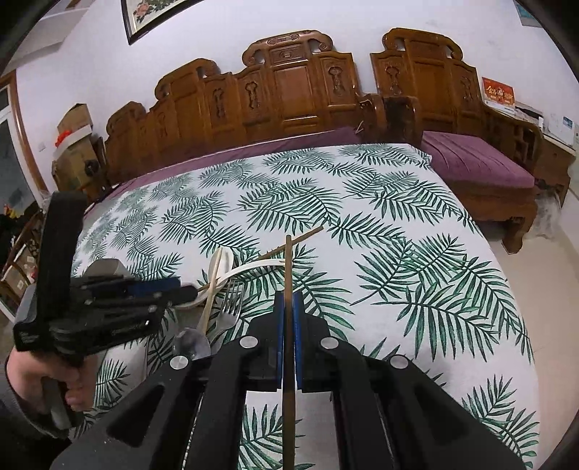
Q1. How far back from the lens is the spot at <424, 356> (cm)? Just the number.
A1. 15.8

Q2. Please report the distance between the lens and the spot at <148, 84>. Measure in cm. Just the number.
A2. 109.0

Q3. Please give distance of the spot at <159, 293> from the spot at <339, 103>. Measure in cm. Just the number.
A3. 123.0

